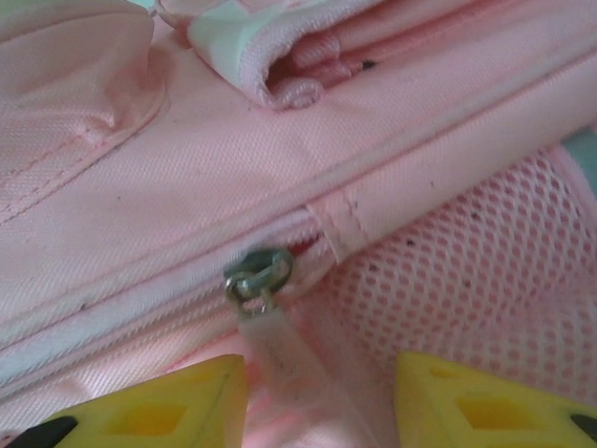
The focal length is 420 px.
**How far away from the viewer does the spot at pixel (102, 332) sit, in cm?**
8.5 cm

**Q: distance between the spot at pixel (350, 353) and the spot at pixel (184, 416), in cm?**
4.2 cm

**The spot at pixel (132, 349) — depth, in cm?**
9.0 cm

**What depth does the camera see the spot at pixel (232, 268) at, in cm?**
8.7 cm

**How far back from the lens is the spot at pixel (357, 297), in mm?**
95 mm

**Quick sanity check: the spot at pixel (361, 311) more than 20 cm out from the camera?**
no

